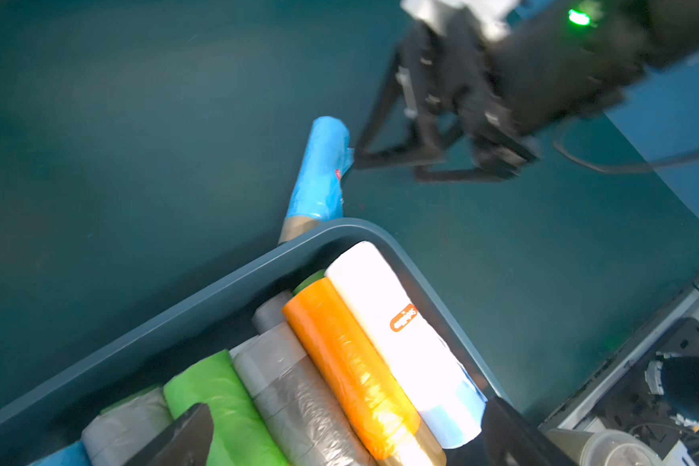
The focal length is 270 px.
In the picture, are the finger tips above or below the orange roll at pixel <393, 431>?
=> In the picture, the finger tips are above the orange roll at pixel <393, 431>.
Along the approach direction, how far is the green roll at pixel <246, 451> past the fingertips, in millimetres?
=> Around 29 millimetres to go.
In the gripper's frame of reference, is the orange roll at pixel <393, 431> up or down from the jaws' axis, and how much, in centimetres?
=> Move 9.0 centimetres down.
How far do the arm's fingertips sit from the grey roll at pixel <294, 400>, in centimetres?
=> My estimate: 8.9 centimetres.
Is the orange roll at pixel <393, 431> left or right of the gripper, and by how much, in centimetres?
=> Best guess: 3.3 centimetres to the right.
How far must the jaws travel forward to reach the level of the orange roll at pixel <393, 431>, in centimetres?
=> Roughly 4.4 centimetres ahead of the tips.
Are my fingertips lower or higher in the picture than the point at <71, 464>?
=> The fingertips are higher in the picture.
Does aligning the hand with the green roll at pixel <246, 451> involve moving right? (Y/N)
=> N
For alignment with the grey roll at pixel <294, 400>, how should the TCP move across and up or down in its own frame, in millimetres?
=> Move the gripper 31 millimetres to the left and 67 millimetres down.
